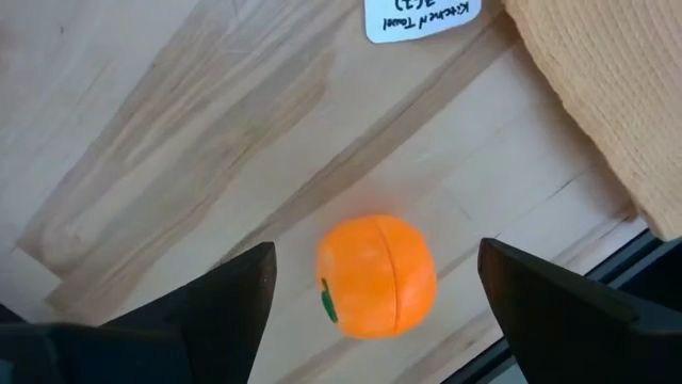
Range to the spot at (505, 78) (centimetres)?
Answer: ~16.1 centimetres
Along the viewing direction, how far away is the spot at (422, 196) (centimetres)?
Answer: ~17.4 centimetres
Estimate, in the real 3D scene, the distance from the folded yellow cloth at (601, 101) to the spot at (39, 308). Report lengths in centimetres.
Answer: ~28.9 centimetres
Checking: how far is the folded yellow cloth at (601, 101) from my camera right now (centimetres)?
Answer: ~15.1 centimetres
